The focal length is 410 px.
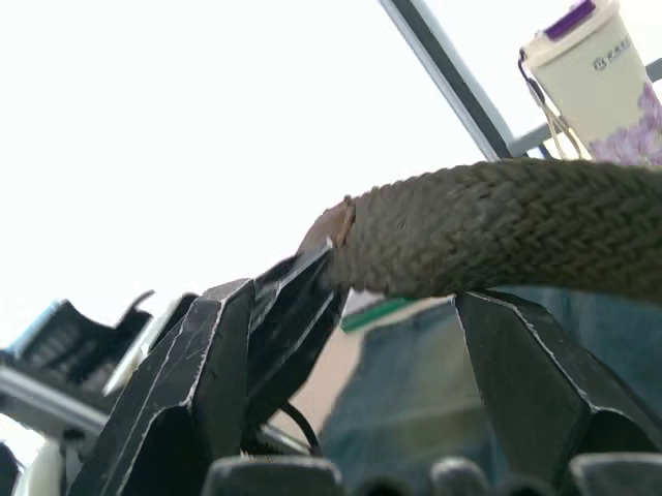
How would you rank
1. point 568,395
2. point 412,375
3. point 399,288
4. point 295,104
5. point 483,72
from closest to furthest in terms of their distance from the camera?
point 568,395 < point 399,288 < point 412,375 < point 483,72 < point 295,104

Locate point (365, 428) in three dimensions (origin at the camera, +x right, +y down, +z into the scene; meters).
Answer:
(0.031, 0.162, 0.365)

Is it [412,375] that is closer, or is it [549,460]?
[549,460]

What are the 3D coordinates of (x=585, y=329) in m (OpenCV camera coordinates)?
(0.174, 0.056, 0.275)

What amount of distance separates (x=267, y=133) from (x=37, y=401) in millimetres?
850

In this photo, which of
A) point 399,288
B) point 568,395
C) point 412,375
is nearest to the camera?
point 568,395

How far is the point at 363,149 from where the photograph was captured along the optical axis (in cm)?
83.1

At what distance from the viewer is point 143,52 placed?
2.822 feet

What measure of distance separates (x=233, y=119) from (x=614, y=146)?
0.752 m

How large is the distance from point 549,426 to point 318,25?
2.723ft

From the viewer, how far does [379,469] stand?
1.018 feet

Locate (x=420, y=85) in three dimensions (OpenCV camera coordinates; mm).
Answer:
(162, -294, 732)

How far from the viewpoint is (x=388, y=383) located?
40.0 cm

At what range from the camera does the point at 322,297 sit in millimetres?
117

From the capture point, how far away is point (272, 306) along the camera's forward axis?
114 millimetres

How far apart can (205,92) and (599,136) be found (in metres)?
0.775

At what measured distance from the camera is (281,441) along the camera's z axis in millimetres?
135

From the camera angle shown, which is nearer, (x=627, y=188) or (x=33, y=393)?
(x=627, y=188)

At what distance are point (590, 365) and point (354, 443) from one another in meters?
0.330

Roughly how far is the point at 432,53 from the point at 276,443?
28.03 inches

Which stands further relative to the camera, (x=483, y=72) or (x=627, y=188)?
(x=483, y=72)

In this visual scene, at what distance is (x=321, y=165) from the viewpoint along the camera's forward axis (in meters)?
0.889

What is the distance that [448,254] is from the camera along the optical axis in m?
0.085
